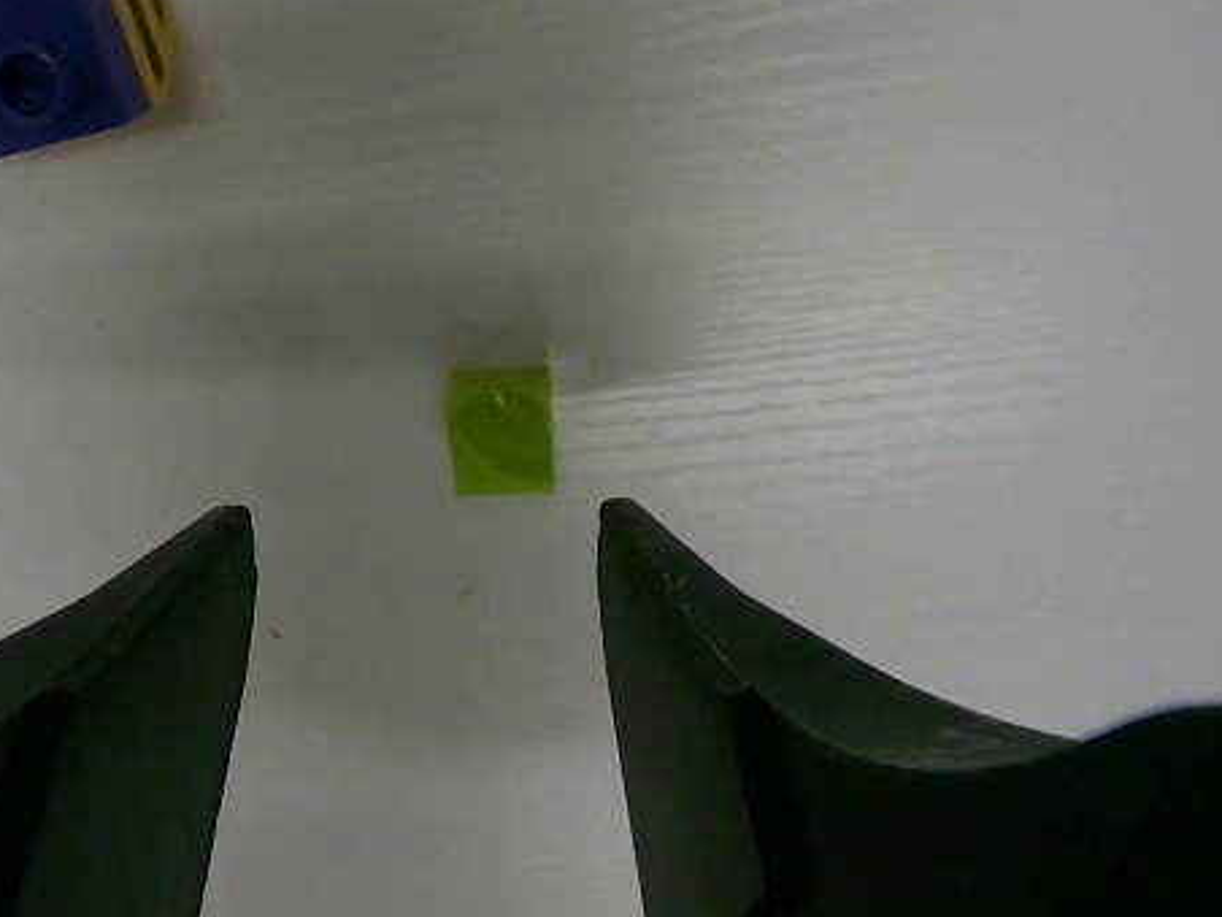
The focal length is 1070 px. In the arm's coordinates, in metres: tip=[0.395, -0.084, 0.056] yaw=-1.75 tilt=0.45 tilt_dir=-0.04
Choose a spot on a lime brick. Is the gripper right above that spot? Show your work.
Lime brick: pixel (501, 431)
Going straight down, the gripper lands at: (440, 441)
Error right in the image ≈ 0.010 m
Error up in the image ≈ 0.003 m
Image right, in the arm's axes = (cos(yaw), sin(yaw)) = (cos(-1.75), sin(-1.75)) = (-0.178, -0.984)
Image up, in the arm's axes = (-sin(yaw), cos(yaw)) = (0.984, -0.178)
Move = error right × image right + error up × image up = 0.010 × (-0.178, -0.984) + 0.003 × (0.984, -0.178) = (0.001, -0.010) m
New position = tip + move = (0.395, -0.084) + (0.001, -0.010) = (0.396, -0.094) m
Length of the move = √(0.001² + (-0.010)²) = 0.010 m
Lined up (within 0.02 m)? 0.010 < 0.02, so yes
